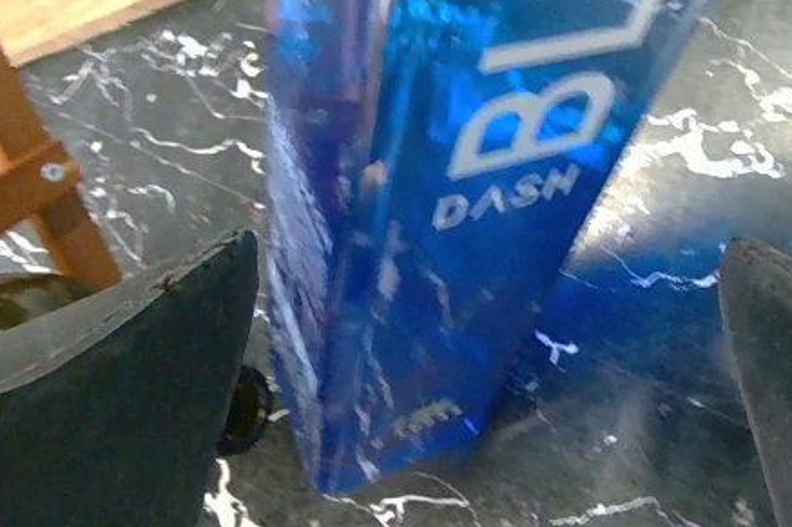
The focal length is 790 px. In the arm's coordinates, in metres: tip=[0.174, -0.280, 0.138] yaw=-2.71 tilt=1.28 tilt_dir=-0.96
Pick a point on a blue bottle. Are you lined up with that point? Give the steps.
Blue bottle: pixel (466, 73)
Spot straight below the gripper: (486, 251)
Gap right in the picture ≈ 0.020 m, after correcting for the viewing angle (in raw pixels, the point is left of the landing spot)
Gap up in the picture ≈ 0.015 m
Picture right, in the arm's axes = (cos(yaw), sin(yaw)) = (cos(-2.71), sin(-2.71)) = (-0.908, -0.418)
Picture up, in the arm's axes = (-sin(yaw), cos(yaw)) = (0.418, -0.908)
Move = gap right · picture right + gap up · picture up = 0.020 · (-0.908, -0.418) + 0.015 · (0.418, -0.908) = (-0.012, -0.022) m
New position = tip + move = (0.174, -0.280) + (-0.012, -0.022) = (0.162, -0.302) m
Length of the move = √((-0.012)² + (-0.022)²) = 0.025 m
Lined up (within 0.02 m)? 0.025 ≥ 0.02, so no
